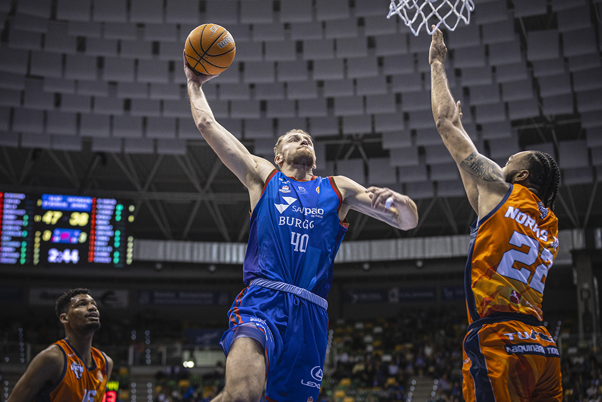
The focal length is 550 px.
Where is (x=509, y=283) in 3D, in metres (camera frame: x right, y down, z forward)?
(1.15, 0.45, 3.04)

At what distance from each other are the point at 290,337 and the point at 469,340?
3.30ft

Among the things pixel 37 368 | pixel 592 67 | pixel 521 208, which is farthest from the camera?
pixel 592 67

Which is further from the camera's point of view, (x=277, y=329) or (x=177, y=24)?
(x=177, y=24)

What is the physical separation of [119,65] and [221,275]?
494 inches

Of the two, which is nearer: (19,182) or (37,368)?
(37,368)

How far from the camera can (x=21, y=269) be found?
21.5m

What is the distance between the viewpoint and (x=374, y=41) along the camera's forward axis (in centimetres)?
1402

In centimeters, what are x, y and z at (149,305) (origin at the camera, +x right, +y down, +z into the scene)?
(-661, 457, 2420)

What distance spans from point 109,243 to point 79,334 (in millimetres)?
9527

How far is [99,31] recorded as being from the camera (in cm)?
1282

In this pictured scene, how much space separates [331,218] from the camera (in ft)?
11.9

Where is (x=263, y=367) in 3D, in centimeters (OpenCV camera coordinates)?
(-20, 88, 295)

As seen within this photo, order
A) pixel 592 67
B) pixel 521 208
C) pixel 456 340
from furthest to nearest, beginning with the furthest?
pixel 456 340 > pixel 592 67 > pixel 521 208

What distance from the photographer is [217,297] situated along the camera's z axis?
2506 cm

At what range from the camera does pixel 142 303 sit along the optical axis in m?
24.1

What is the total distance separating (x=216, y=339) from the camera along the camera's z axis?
2300 cm

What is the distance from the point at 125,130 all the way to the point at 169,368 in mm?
7716

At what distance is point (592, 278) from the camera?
1998 cm

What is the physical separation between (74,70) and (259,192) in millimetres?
11675

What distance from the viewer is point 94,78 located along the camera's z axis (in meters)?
13.7

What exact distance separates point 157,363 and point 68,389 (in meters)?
13.8
